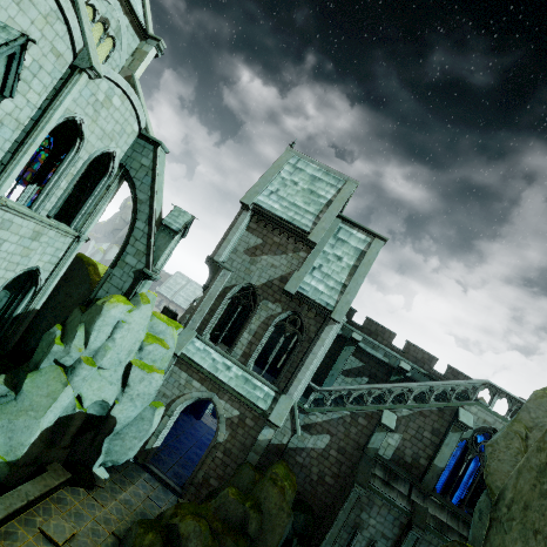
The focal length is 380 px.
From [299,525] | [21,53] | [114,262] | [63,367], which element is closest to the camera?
[21,53]

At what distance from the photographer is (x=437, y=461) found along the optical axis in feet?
69.1

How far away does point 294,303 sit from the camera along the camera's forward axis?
22.6 meters

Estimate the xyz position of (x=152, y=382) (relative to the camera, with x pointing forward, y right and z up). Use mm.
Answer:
(18163, -5965, -5229)

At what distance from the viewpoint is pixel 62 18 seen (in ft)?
40.0

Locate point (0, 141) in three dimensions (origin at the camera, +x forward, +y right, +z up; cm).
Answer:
(1261, -991, 480)

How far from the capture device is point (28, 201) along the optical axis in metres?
19.5

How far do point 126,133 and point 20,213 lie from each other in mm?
6586

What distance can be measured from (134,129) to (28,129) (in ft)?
20.4

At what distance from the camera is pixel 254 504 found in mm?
17702

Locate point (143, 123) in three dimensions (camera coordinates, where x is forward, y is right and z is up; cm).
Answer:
(1885, -686, 791)

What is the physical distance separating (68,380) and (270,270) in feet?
40.2

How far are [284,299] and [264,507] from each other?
10372 mm

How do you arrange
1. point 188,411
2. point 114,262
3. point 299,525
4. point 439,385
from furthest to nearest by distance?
point 188,411 → point 439,385 → point 299,525 → point 114,262

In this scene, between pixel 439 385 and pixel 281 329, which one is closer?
pixel 439 385

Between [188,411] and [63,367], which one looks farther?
[188,411]

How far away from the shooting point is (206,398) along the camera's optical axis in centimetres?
2147

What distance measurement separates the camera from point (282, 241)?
23.3 metres

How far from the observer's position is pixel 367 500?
20468 millimetres

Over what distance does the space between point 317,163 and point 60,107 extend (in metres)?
16.7

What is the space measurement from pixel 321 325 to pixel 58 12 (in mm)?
18756

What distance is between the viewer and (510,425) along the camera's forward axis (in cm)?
1194

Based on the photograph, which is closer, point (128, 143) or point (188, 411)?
point (128, 143)
